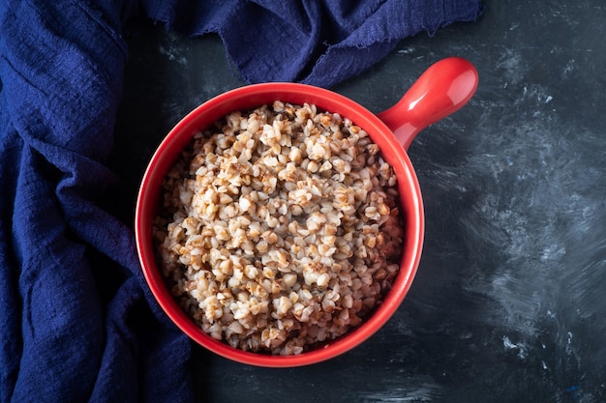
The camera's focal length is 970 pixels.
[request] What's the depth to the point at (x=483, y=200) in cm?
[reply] Approx. 52.5 centimetres
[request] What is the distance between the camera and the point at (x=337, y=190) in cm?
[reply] Approx. 46.2 centimetres
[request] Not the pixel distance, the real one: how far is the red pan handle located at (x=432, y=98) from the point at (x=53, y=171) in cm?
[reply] Approx. 19.6 centimetres
